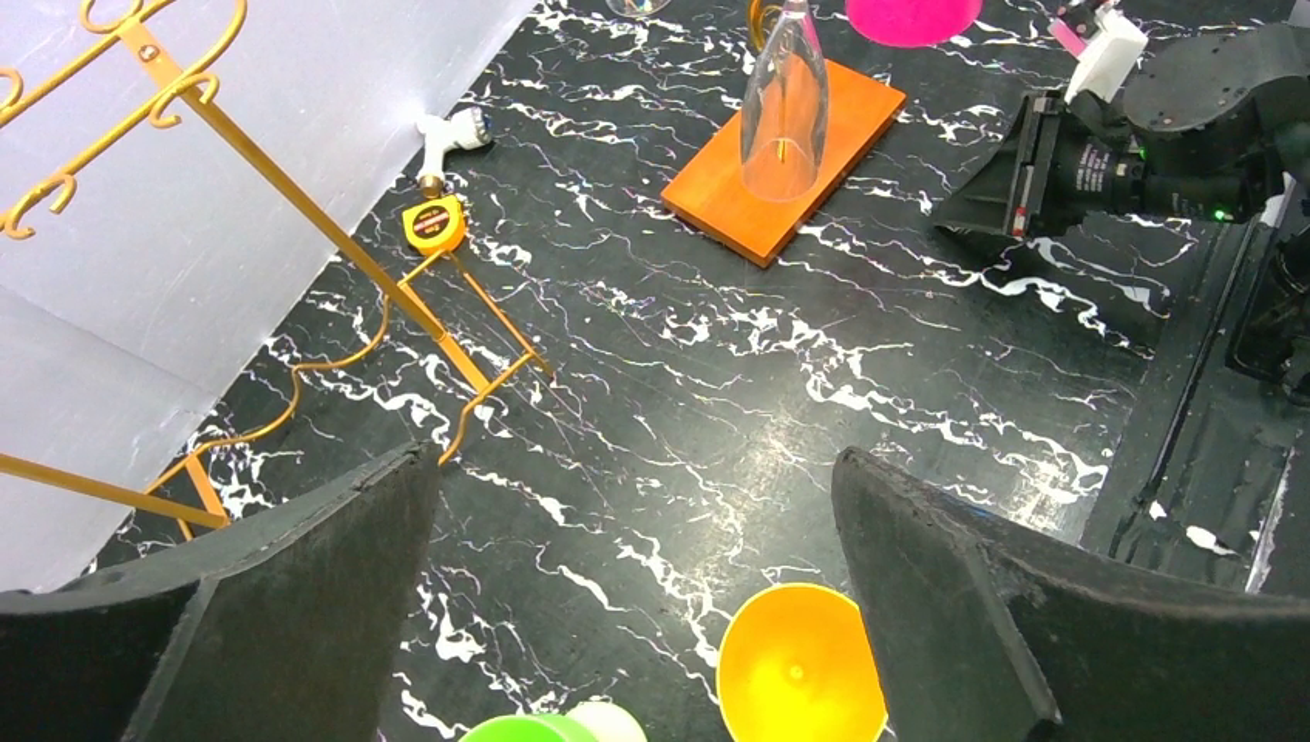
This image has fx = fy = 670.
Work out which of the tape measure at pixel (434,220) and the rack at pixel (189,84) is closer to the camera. The rack.
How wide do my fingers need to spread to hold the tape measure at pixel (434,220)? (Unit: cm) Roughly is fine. 6 cm.
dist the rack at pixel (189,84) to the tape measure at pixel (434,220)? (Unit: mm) 361 mm.
